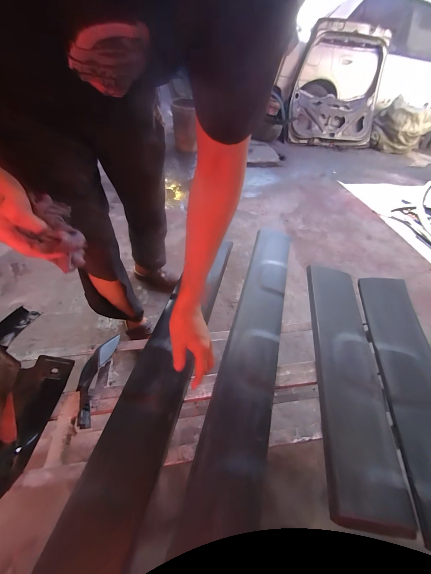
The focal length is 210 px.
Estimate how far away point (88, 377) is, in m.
0.458
